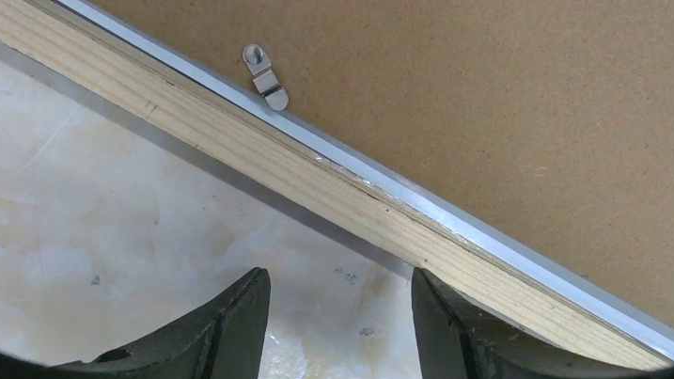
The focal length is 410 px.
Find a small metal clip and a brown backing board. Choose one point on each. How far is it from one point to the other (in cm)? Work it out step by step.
Small metal clip: at (258, 65), depth ≈ 14.3 cm
Brown backing board: at (544, 105), depth ≈ 15.1 cm
Difference across the image ≈ 10.6 cm
Depth difference = 15.1 - 14.3 = 0.8 cm
Total distance = sqrt(difference across the image^2 + depth difference^2) = sqrt(10.6^2 + 0.8^2) = 10.6 cm
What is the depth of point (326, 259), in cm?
16.4
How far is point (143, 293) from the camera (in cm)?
15.9
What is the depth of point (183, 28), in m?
0.140
